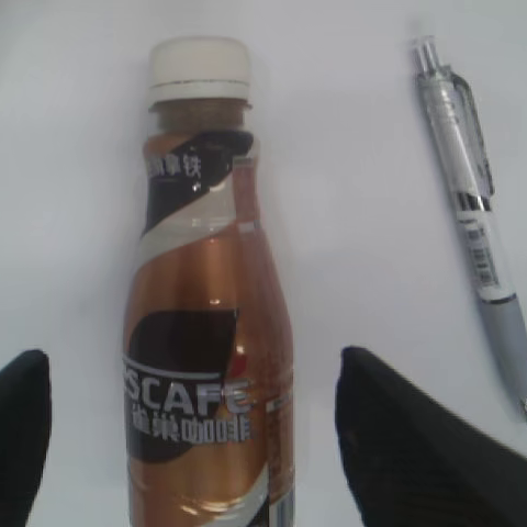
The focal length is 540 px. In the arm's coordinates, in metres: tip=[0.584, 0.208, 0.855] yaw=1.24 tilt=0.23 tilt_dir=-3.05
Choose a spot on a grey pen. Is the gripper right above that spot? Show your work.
Grey pen: at (445, 92)
Where the gripper would land: (204, 332)
Offset right in the picture ≈ 0.078 m
Offset up in the picture ≈ 0.073 m
Picture right, in the arm's axes = (cos(yaw), sin(yaw)) = (cos(1.24), sin(1.24)) = (0.325, 0.946)
Picture up, in the arm's axes = (-sin(yaw), cos(yaw)) = (-0.946, 0.325)
Move = offset right × picture right + offset up × picture up = 0.078 × (0.325, 0.946) + 0.073 × (-0.946, 0.325) = (-0.044, 0.098) m
New position = tip + move = (0.584, 0.208) + (-0.044, 0.098) = (0.540, 0.306) m
Distance to move = √((-0.044)² + 0.098²) = 0.107 m
Lined up (within 0.02 m)? 0.107 ≥ 0.02, so no
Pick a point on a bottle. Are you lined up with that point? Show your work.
Bottle: at (209, 356)
Where the gripper would land: (204, 332)
Offset right in the picture ≈ 0.001 m
Offset up in the picture ≈ -0.007 m
Picture right, in the arm's axes = (cos(yaw), sin(yaw)) = (cos(1.24), sin(1.24)) = (0.325, 0.946)
Picture up, in the arm's axes = (-sin(yaw), cos(yaw)) = (-0.946, 0.325)
Move = offset right × picture right + offset up × picture up = 0.001 × (0.325, 0.946) + (-0.007) × (-0.946, 0.325) = (0.007, -0.001) m
New position = tip + move = (0.584, 0.208) + (0.007, -0.001) = (0.591, 0.207) m
Distance to move = √(0.007² + (-0.001)²) = 0.007 m
Lined up (within 0.02 m)? 0.007 < 0.02, so yes
